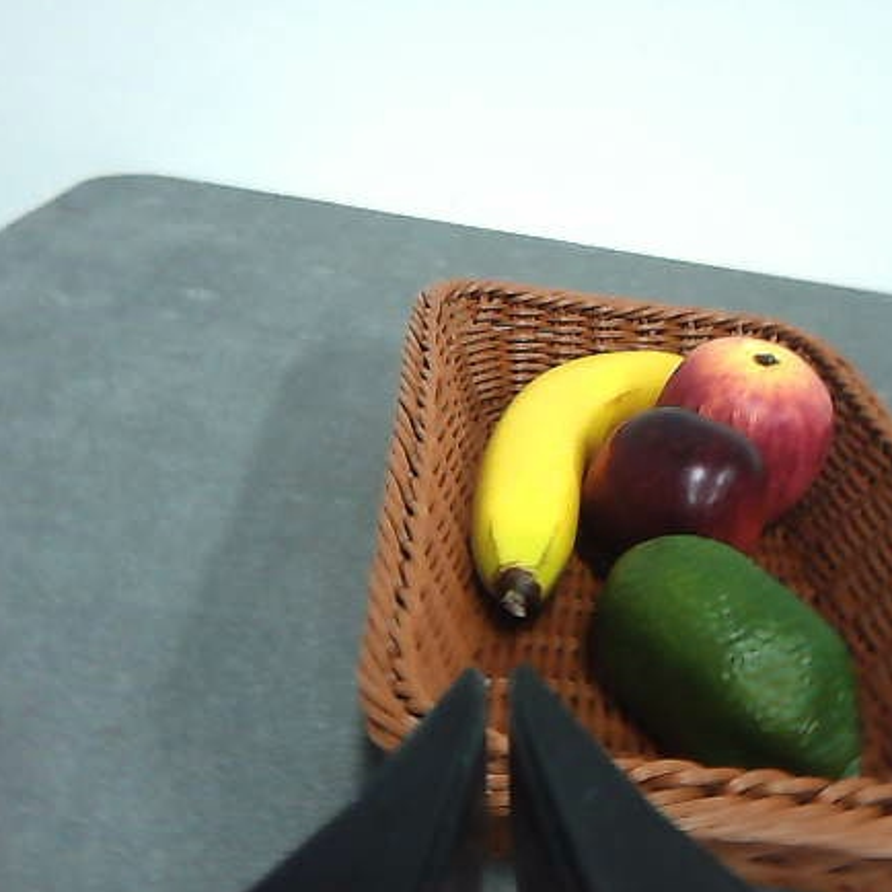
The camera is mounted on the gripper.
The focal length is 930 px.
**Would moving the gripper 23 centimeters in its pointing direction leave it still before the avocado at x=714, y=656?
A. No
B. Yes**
A

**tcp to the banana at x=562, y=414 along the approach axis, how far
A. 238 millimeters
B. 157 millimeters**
A

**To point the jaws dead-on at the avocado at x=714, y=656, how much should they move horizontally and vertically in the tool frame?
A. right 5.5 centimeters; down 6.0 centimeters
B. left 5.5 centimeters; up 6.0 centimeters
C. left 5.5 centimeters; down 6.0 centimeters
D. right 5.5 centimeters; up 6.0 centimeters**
A

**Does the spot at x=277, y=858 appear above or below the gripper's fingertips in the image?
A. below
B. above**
A

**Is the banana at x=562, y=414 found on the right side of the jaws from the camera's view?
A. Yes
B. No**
A

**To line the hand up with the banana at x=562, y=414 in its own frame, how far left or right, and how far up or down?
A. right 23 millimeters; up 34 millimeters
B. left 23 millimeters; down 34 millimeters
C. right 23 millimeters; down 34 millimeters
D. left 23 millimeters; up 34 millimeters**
C

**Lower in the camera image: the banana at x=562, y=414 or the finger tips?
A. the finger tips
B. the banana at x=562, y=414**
A

